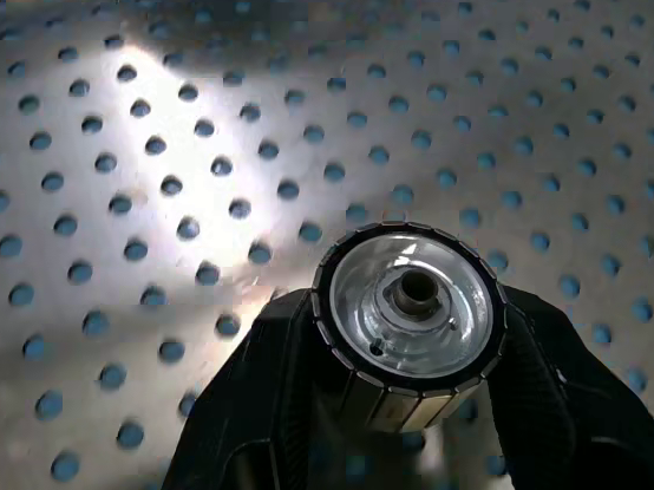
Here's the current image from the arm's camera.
Subtracting the depth of the surface at [508, 337] from that of the surface at [592, 268] gives 5.3 centimetres.
Subtracting the depth of the surface at [25, 461] from that of the surface at [204, 60] gives 5.6 centimetres.
Subtracting the depth of the surface at [260, 293] from that of the surface at [448, 154] gives 2.4 centimetres.
The distance between the lens and the surface at [307, 112] is 15.4 centimetres.
From the surface at [508, 337] to the surface at [448, 154] it is 8.3 centimetres.
The estimated distance from the surface at [204, 60] to the surface at [307, 112] is 4.2 centimetres.
